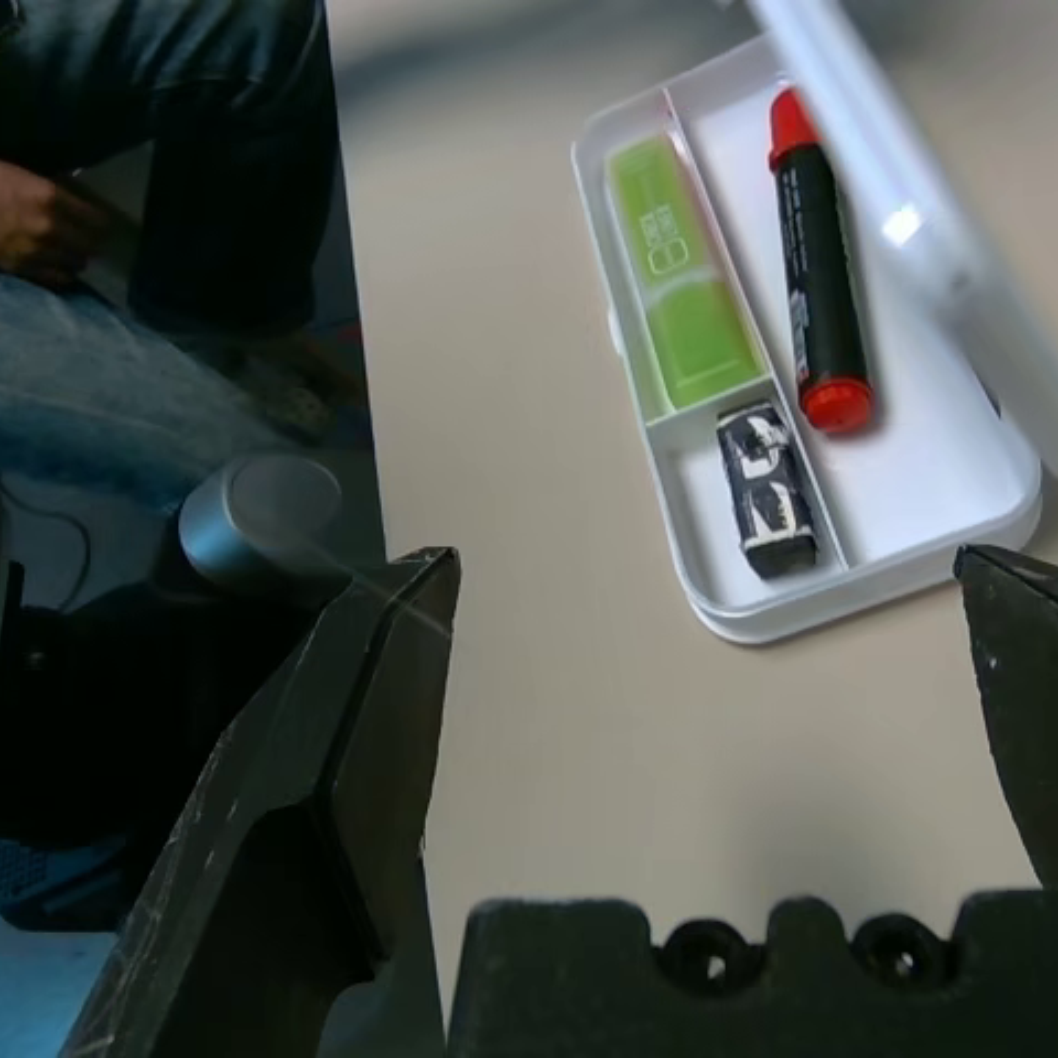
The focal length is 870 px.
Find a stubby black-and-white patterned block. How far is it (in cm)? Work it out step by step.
Position in the image: (768, 490)
Opposite edges: (732, 499), (806, 483)
Span in the image = sqrt((806 - 732)^2 + (499 - 483)^2) = 76 px
Physical span ≈ 1.8 cm
Distance = focal length * physical span / span in the image = 870 * 1.8 / 76 = 20.6 cm
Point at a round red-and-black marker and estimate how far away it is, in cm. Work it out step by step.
Position in the image: (818, 267)
Opposite edges: (785, 267), (848, 256)
Span in the image = sqrt((848 - 785)^2 + (267 - 256)^2) = 64 px
Physical span ≈ 1.7 cm
Distance = focal length * physical span / span in the image = 870 * 1.7 / 64 = 23.1 cm
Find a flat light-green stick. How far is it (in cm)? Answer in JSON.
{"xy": [668, 243], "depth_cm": 26.5}
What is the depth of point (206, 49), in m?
0.718
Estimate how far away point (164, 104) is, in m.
0.739
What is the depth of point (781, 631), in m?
0.203
